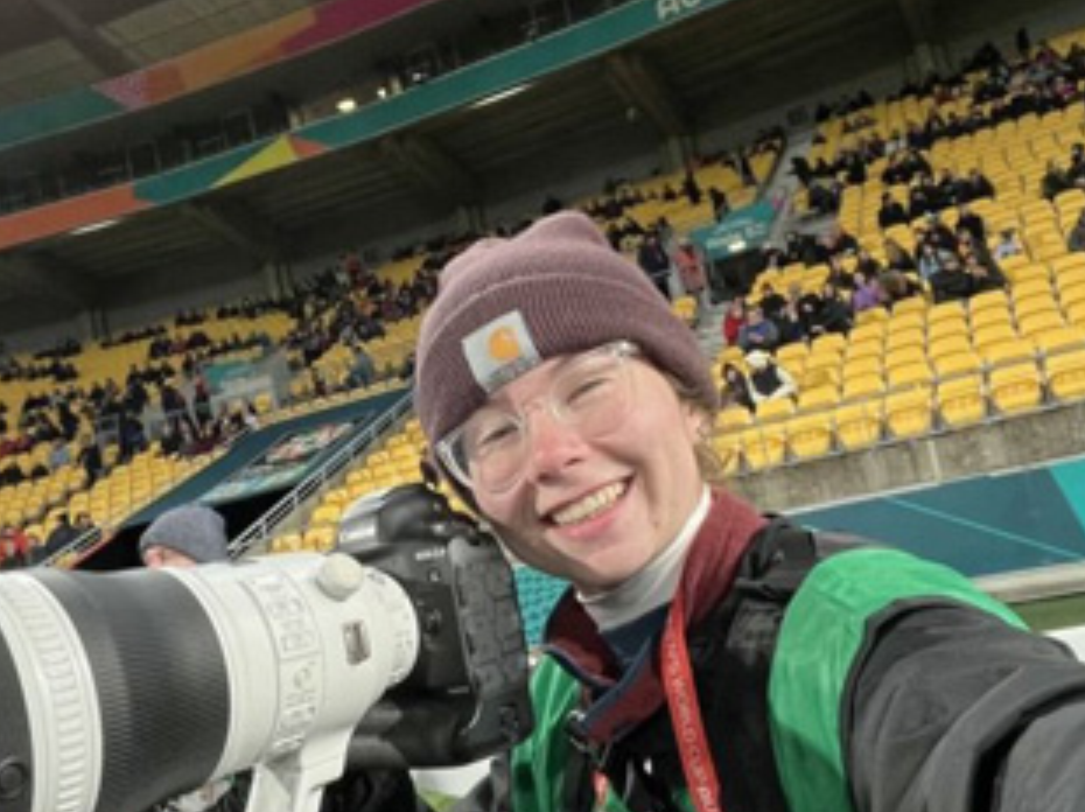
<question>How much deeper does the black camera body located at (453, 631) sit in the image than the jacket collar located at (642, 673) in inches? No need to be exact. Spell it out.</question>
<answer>Six inches</answer>
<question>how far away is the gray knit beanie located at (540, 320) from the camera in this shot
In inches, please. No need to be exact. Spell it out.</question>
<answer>Thirty-seven inches</answer>
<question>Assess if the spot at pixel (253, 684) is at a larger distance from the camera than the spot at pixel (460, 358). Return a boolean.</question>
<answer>False</answer>
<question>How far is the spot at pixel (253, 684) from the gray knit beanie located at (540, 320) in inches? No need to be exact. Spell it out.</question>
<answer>Fourteen inches</answer>
